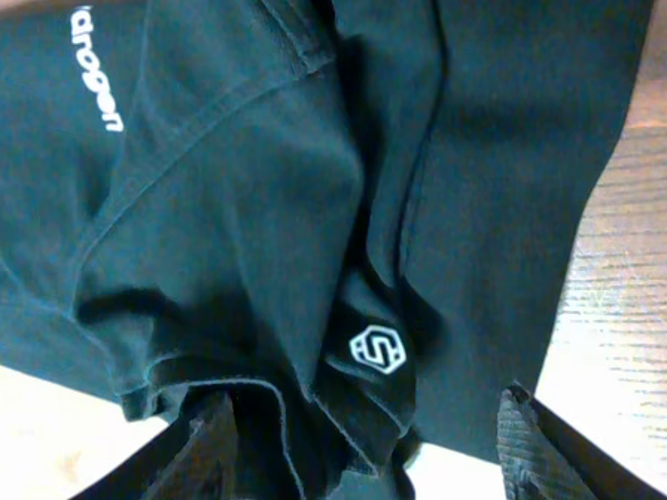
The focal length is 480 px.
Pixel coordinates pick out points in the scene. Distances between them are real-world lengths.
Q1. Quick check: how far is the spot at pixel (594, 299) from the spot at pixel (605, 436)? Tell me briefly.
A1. I get 2.5 inches.

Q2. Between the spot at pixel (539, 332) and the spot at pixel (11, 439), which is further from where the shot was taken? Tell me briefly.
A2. The spot at pixel (11, 439) is further.

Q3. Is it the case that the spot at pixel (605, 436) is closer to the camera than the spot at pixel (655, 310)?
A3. no

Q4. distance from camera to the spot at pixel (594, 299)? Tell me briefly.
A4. Somewhere near 6.6 inches.

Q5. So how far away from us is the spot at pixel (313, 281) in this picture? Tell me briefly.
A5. Depth: 7.0 inches.

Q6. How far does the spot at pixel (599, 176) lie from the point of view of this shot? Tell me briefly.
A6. Maybe 6.0 inches.

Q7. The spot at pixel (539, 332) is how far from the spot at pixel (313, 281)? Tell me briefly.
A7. approx 3.5 inches

